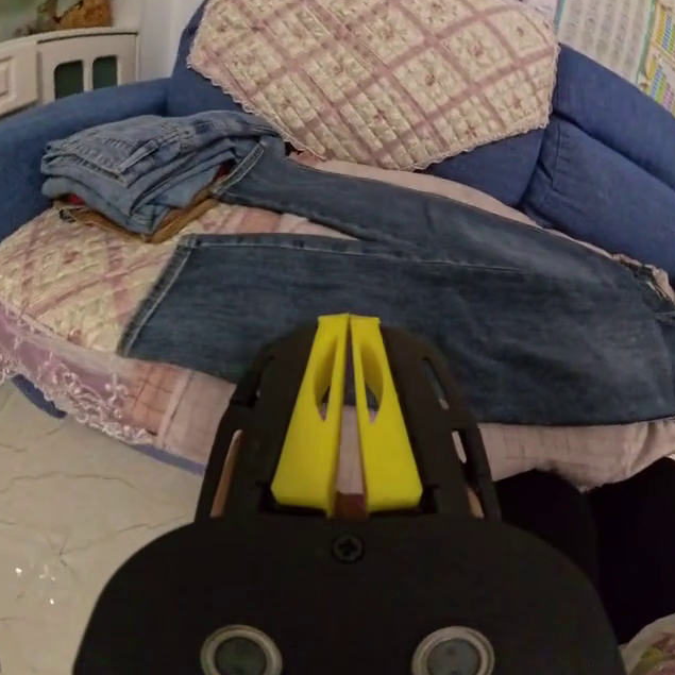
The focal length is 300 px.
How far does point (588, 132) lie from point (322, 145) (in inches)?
46.66

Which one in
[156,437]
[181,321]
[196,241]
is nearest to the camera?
[156,437]

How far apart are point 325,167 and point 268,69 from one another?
18.50 inches

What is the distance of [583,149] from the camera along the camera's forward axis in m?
0.844

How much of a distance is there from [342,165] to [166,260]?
0.752 metres

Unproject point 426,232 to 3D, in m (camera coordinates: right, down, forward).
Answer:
(0.244, -0.288, 0.765)

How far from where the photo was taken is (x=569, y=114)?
80.7 centimetres

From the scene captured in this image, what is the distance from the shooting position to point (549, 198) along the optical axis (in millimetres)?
988

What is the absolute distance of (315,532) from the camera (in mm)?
53

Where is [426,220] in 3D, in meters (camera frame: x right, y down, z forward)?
(0.262, -0.344, 0.815)

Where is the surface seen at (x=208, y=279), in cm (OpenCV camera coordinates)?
(-23.4, -10.4, 50.9)

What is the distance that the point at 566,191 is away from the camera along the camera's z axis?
3.094ft

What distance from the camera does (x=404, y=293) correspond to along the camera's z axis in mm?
560

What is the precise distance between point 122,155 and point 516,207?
1.446 metres

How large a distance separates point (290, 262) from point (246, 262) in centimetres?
8.7

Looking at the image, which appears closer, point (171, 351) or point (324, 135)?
point (171, 351)

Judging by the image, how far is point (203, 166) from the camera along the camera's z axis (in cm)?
69.6

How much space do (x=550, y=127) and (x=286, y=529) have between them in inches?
59.89

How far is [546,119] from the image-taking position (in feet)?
2.695

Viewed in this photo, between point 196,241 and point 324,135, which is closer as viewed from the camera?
point 196,241

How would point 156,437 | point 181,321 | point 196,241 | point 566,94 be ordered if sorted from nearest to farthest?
point 156,437 → point 181,321 → point 196,241 → point 566,94

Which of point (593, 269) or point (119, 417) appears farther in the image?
point (593, 269)

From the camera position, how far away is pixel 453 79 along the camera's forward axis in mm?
779
